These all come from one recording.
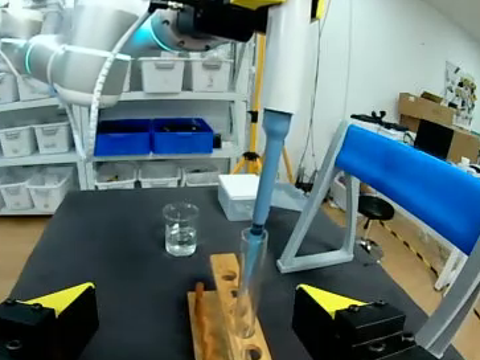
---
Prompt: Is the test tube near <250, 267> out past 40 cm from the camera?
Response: no

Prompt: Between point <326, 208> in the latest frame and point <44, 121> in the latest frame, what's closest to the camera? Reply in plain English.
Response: Between point <44, 121> in the latest frame and point <326, 208> in the latest frame, the nearer to the camera turns out to be point <44, 121> in the latest frame.

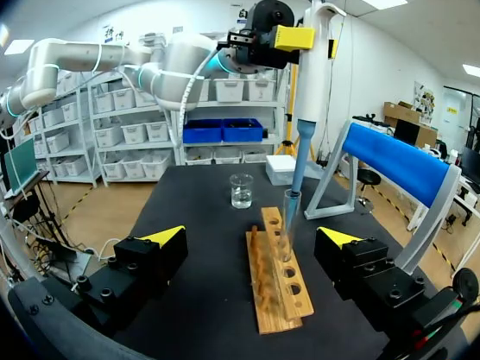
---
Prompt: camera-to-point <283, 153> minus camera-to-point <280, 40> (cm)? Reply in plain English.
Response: The distance from the camera to point <283, 153> minus the distance to point <280, 40> comes out to 184.3 cm.

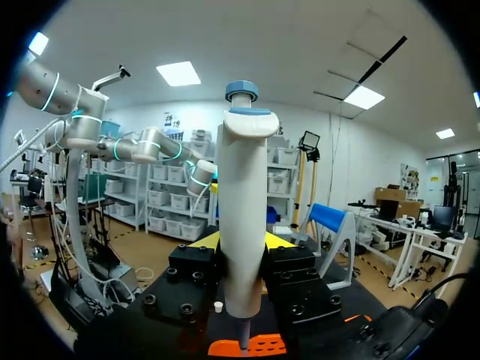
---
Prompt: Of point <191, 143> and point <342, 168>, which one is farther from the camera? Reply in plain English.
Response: Of point <342, 168> and point <191, 143>, the one with the larger depth is point <342, 168>.

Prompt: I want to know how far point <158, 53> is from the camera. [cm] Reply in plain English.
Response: Seen from the camera, point <158, 53> lies at a depth of 140.3 cm.

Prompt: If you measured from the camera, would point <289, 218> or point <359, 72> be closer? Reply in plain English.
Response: Of point <289, 218> and point <359, 72>, the shallower in depth is point <359, 72>.

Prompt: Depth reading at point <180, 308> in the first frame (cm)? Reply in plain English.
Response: The estimated depth of point <180, 308> in the first frame from the camera is 37.7 cm.

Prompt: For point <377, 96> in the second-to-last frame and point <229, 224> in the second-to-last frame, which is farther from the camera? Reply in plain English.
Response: When point <377, 96> in the second-to-last frame and point <229, 224> in the second-to-last frame are compared by camera distance, the farther is point <377, 96> in the second-to-last frame.

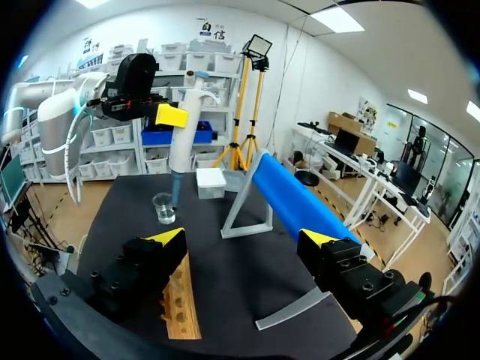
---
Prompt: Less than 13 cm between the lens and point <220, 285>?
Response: no

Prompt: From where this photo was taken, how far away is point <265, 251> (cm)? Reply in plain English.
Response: Point <265, 251> sits 41.5 cm from the camera.

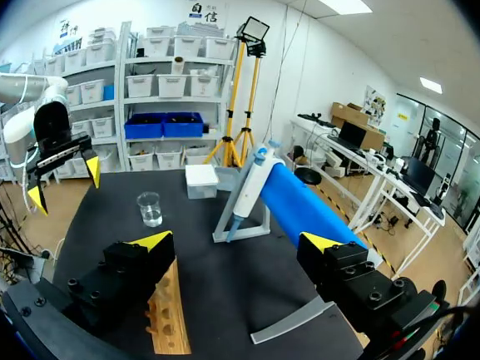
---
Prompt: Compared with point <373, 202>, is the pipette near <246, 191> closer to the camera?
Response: yes

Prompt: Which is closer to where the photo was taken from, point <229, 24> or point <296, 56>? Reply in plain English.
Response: Of the two, point <229, 24> and point <296, 56>, the one nearest the camera is point <229, 24>.

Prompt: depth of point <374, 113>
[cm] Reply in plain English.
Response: The z-distance from the camera to point <374, 113> is 323.6 cm.

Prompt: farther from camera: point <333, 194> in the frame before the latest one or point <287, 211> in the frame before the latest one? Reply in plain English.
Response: Between point <333, 194> in the frame before the latest one and point <287, 211> in the frame before the latest one, the greater distance from the camera belongs to point <333, 194> in the frame before the latest one.

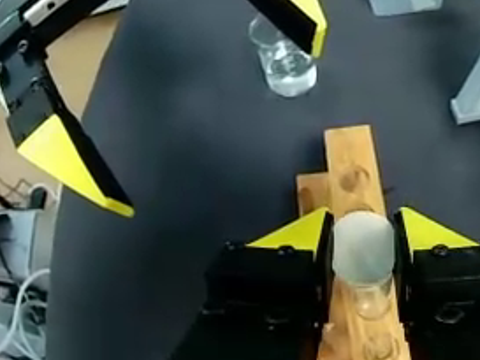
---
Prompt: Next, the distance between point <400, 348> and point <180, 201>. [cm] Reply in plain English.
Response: A straight line from point <400, 348> to point <180, 201> would be 26.1 cm long.

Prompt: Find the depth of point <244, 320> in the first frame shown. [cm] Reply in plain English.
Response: The range from the camera to point <244, 320> in the first frame shown is 24.3 cm.

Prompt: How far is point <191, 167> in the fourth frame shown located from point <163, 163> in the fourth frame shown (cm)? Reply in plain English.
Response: The distance of point <191, 167> in the fourth frame shown from point <163, 163> in the fourth frame shown is about 39.1 cm.

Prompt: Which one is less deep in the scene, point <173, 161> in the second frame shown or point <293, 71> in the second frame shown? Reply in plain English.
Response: Between point <173, 161> in the second frame shown and point <293, 71> in the second frame shown, the lens is nearest to point <293, 71> in the second frame shown.

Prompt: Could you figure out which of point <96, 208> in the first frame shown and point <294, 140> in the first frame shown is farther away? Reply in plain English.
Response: Of point <96, 208> in the first frame shown and point <294, 140> in the first frame shown, the one farther from the camera is point <294, 140> in the first frame shown.

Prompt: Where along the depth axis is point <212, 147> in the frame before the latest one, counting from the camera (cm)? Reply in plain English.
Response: Point <212, 147> in the frame before the latest one lies at roughly 237.0 cm from the camera.

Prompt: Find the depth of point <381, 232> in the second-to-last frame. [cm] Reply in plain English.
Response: Point <381, 232> in the second-to-last frame is at a depth of 159.0 cm.

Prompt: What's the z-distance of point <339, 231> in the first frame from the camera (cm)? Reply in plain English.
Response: The distance between the lens and point <339, 231> in the first frame is 63.0 cm.

